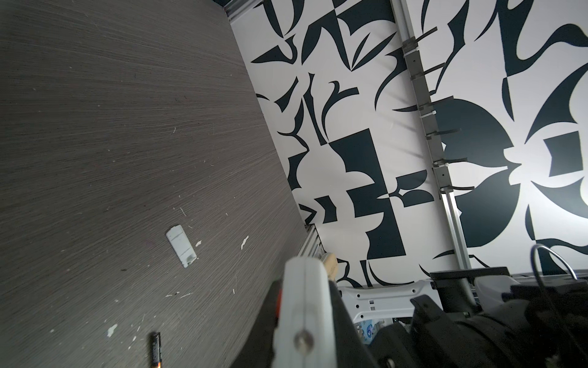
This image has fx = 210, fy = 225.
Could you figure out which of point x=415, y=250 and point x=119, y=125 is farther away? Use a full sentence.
Between point x=415, y=250 and point x=119, y=125, the greater distance from the camera belongs to point x=415, y=250.
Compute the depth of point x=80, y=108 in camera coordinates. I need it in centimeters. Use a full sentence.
Point x=80, y=108 sits 25.6 cm from the camera.
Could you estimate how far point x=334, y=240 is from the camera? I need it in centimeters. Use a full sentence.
Relative to the camera, point x=334, y=240 sits at a depth of 77.9 cm.
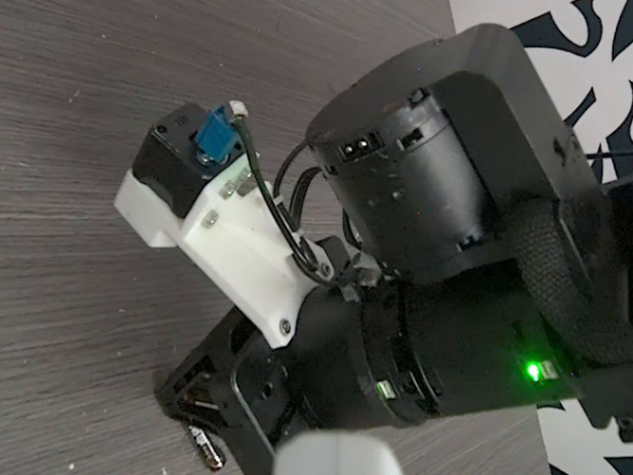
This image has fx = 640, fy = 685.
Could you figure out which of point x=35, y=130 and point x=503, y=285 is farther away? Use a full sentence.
Between point x=35, y=130 and point x=503, y=285, the greater distance from the camera belongs to point x=35, y=130.
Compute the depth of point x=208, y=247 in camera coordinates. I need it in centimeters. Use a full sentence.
Point x=208, y=247 sits 25.2 cm from the camera.
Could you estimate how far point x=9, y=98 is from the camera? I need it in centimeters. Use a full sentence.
Relative to the camera, point x=9, y=98 sits at a depth of 29.5 cm.
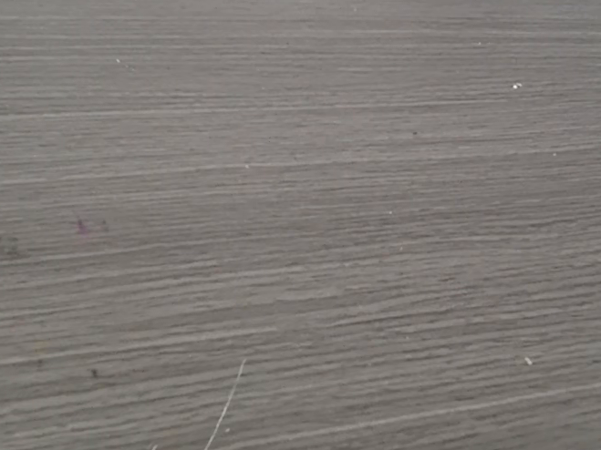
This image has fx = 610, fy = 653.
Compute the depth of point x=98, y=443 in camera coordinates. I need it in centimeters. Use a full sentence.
Point x=98, y=443 sits 16.0 cm from the camera.
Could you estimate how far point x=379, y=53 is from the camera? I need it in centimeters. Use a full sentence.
Relative to the camera, point x=379, y=53 sits at a depth of 28.9 cm.
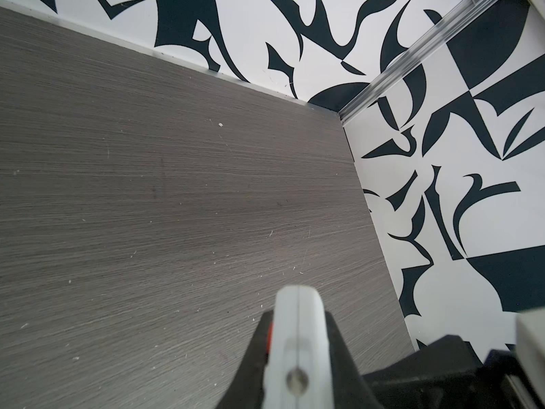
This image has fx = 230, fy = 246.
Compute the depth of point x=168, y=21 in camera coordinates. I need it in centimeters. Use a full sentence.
Point x=168, y=21 sits 39.6 cm from the camera.
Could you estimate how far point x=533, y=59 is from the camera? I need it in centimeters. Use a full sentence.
Relative to the camera, point x=533, y=59 sits at a depth of 37.2 cm.
